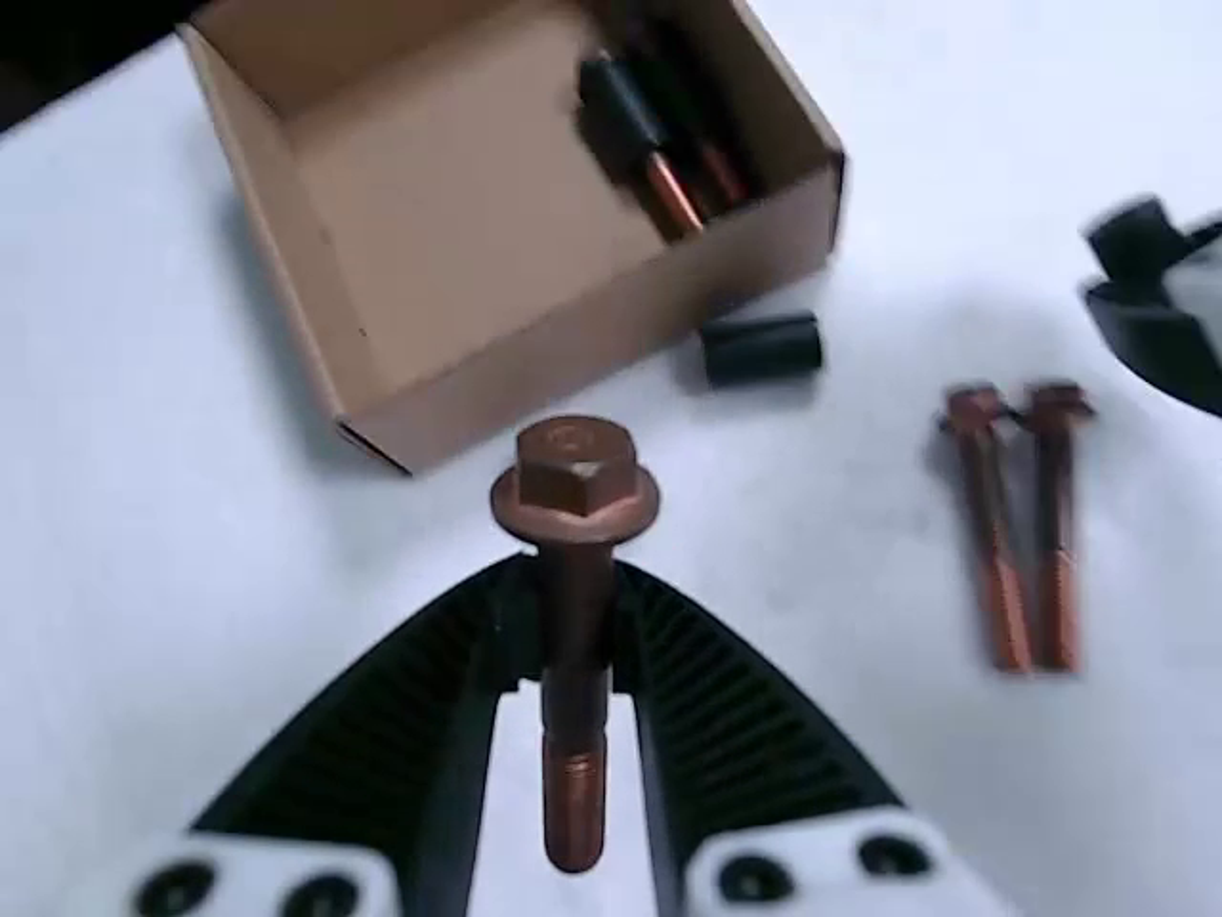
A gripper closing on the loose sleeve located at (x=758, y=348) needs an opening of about 2 cm.
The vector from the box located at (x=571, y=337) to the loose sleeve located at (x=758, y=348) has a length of 6 cm.
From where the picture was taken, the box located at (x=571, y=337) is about 26 cm away.
